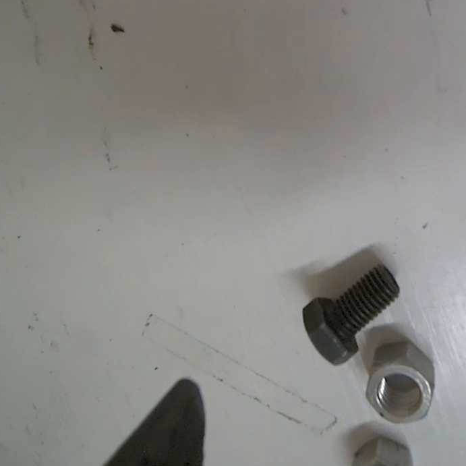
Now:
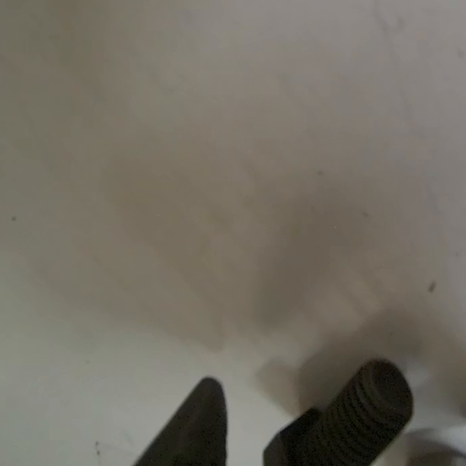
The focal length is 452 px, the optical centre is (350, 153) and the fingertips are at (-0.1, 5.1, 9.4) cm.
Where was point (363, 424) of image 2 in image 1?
[375, 290]
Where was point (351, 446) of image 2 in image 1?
[364, 302]
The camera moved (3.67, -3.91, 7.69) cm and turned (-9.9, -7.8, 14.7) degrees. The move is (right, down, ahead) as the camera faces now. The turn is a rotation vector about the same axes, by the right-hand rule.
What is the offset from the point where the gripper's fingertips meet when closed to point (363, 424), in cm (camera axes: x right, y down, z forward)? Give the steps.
In image 1: (375, 290)
Lens distortion: small
With the camera's turn undone = (375, 290) rotated by (9.9, 7.8, -14.7) degrees = (459, 193)
Parallax in y = 193 - 424 = -231 px
Pixels from centre = 193 - 153 = 40 px
Depth = (focal length · move down - pixels from centre · move ahead) / parallax = (452 · (-3.91) - 40 · 7.69) / (-231) = (-1767.32 - 307.6) / (-231) = -2074.92 / (-231) = 9.0 cm
Right of the camera ≈ 0.3 cm
Down from the camera ≈ 5.0 cm
Offset = (right, down, depth) - fingertips = (0.3, 5.0, 9.0) - (-0.1, 5.1, 9.4) = (0.4, -0.1, -0.4) cm
Would the fingertips close on that exact spot? yes
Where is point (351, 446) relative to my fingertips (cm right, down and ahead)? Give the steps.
In image 1: (364, 302)
Lens distortion: small
With the camera's turn undone = (364, 302) rotated by (9.9, 7.8, -14.7) degrees = (451, 206)
Parallax in y = 206 - 446 = -240 px
Pixels from centre = 206 - 153 = 53 px
Depth = (focal length · move down - pixels from centre · move ahead) / parallax = (452 · (-3.91) - 53 · 7.69) / (-240) = (-1767.32 - 407.57) / (-240) = -2174.89 / (-240) = 9.1 cm
Right of the camera ≈ 0.0 cm
Down from the camera ≈ 5.5 cm
Offset = (right, down, depth) - fingertips = (0.0, 5.5, 9.1) - (-0.1, 5.1, 9.4) = (0.1, 0.4, -0.3) cm
Would the fingertips close on that exact spot? yes
